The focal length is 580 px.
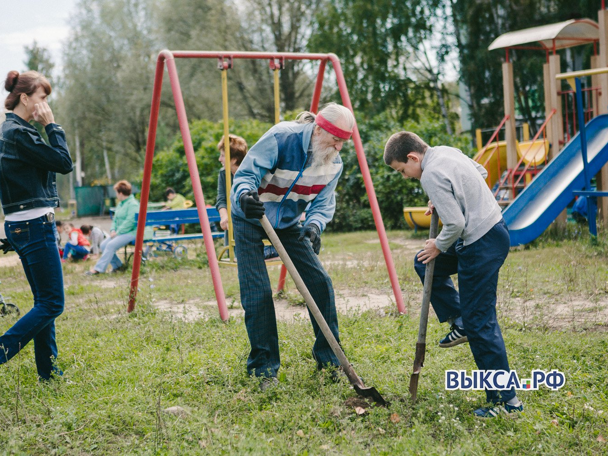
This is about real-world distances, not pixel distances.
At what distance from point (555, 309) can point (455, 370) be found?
1986 millimetres

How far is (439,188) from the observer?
2.96 meters

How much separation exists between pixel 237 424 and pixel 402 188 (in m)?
10.1

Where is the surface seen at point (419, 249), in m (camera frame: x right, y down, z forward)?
(1.86, 0.34, 9.43)

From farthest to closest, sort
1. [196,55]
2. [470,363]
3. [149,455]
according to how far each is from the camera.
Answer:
1. [196,55]
2. [470,363]
3. [149,455]

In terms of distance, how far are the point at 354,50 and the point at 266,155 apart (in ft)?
62.3

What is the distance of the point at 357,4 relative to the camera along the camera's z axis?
799 inches

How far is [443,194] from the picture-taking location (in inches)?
117

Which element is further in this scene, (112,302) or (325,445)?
(112,302)

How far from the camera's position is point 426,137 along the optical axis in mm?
13046

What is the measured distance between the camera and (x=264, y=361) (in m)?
3.48

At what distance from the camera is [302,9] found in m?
24.9

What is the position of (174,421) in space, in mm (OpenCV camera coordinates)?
(-679, 1011, 3014)

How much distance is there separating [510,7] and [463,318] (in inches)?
655

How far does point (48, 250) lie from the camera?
3.50 meters

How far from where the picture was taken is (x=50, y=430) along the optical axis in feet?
9.69

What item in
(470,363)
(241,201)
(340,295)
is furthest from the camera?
(340,295)

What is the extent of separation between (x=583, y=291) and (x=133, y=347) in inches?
161

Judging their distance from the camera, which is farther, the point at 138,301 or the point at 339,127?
the point at 138,301

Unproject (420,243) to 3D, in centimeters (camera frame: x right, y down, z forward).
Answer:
(204, 28, 1028)

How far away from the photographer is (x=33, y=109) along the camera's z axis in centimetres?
351

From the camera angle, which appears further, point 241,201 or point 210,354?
point 210,354

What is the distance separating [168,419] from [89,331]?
2.20m
